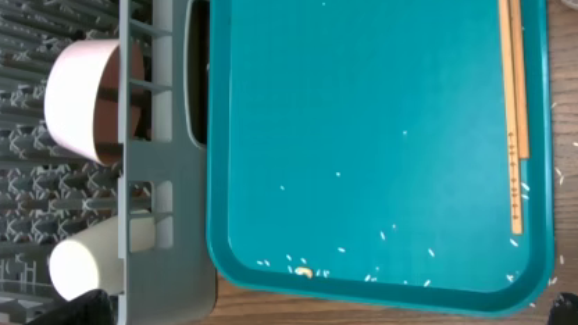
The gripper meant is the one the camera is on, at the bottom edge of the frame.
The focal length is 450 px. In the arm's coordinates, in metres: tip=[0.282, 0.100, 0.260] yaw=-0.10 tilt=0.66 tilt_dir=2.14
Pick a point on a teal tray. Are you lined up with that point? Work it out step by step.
Teal tray: pixel (357, 164)
Spot straight below the gripper: (486, 221)
Error right in the picture ≈ -0.103 m
Error up in the picture ≈ 0.044 m
Picture right, in the arm's axes = (cos(yaw), sin(yaw)) = (cos(-0.10), sin(-0.10)) = (0.995, -0.100)
Picture up, in the arm's axes = (-sin(yaw), cos(yaw)) = (0.100, 0.995)
Move = error right · picture right + error up · picture up = -0.103 · (0.995, -0.100) + 0.044 · (0.100, 0.995) = (-0.098, 0.054) m
Target = tip + move = (0.282, 0.100) + (-0.098, 0.054) = (0.184, 0.154) m
Length of the move = √((-0.098)² + 0.054²) = 0.112 m
Lined up (within 0.02 m)? 0.112 ≥ 0.02, so no
